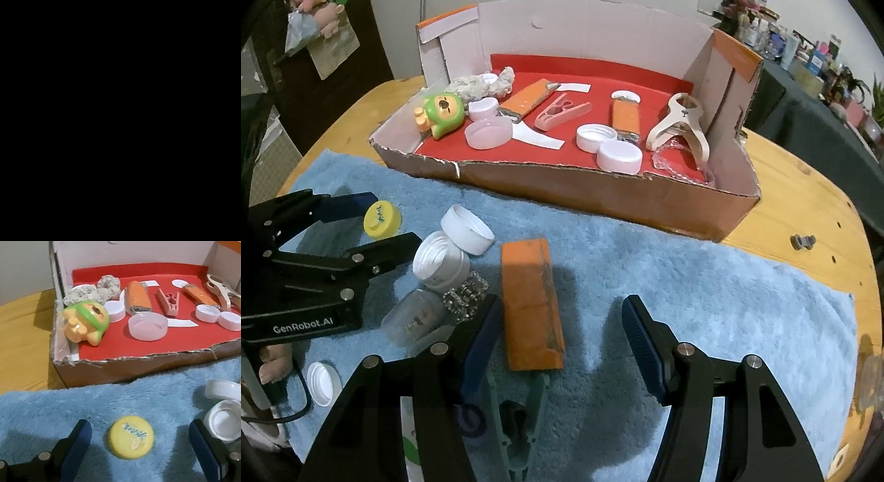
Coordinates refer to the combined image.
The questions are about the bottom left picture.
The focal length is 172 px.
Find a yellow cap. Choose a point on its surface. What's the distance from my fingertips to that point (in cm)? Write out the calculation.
Where the fingertips would meet: pixel (139, 421), depth: about 13.1 cm
Yellow cap: pixel (131, 441), depth: about 9.9 cm
Forward = object depth - fingertip depth = 9.9 - 13.1 = -3.2 cm
Right of the fingertips: about -0.5 cm
Down from the fingertips: about 0.4 cm
Straight-line distance = sqrt(forward^2 + right^2 + down^2) = sqrt((-3.2)^2 + (-0.5)^2 + 0.4^2) = 3.3 cm
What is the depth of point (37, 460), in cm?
6.5
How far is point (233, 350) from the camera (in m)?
0.14
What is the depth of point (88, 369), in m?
0.10
